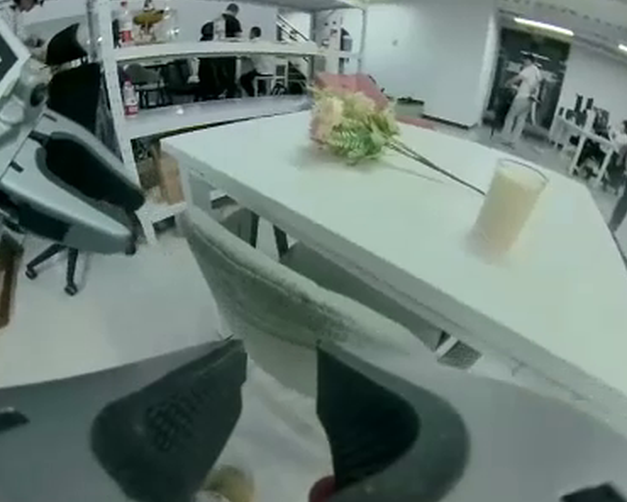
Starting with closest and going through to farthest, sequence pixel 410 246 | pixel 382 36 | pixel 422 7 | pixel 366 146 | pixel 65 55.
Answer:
pixel 410 246 → pixel 366 146 → pixel 65 55 → pixel 422 7 → pixel 382 36

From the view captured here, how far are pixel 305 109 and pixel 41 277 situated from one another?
2.05 meters

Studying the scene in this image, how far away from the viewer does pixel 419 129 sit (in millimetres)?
650

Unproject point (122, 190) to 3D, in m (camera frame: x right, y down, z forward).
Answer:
(-0.163, -0.049, 0.179)

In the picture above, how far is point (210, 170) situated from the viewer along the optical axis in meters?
0.37

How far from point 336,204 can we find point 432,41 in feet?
19.18

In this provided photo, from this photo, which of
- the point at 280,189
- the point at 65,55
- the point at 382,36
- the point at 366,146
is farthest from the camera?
the point at 382,36

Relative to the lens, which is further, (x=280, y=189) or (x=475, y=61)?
(x=475, y=61)

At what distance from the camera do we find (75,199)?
116 mm

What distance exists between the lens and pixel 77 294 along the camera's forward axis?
3.170 feet

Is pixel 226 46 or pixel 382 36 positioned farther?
pixel 382 36

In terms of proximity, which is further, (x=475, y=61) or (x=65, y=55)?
(x=475, y=61)

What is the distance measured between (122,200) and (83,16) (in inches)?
298.25

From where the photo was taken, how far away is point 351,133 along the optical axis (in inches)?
13.87

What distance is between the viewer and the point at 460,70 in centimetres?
392.6

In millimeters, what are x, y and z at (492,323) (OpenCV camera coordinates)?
(140, 59, 183)

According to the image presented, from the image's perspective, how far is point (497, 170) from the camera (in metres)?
0.23

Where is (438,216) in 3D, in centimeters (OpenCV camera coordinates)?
(14.6, -3.8, 28.7)

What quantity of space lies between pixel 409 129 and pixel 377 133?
1.199ft

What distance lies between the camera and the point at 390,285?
0.779ft

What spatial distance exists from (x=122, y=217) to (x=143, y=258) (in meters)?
1.34

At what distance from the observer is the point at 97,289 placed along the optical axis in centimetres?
101.6

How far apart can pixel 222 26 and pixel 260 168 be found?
1.58m
